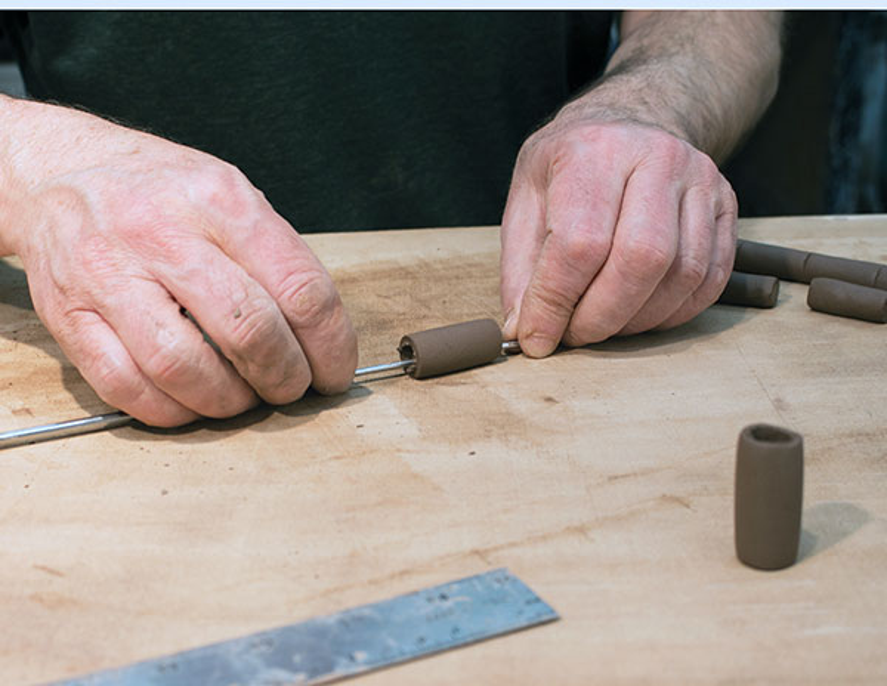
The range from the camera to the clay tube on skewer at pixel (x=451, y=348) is 598 millimeters.
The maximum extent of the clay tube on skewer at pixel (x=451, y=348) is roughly 40 millimeters.
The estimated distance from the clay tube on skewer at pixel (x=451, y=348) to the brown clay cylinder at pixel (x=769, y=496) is 166 millimeters.
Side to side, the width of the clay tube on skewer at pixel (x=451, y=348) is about 17 millimeters.
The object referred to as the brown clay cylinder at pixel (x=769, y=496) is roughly 44 millimeters long.
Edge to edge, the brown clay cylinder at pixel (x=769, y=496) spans 21 millimeters.
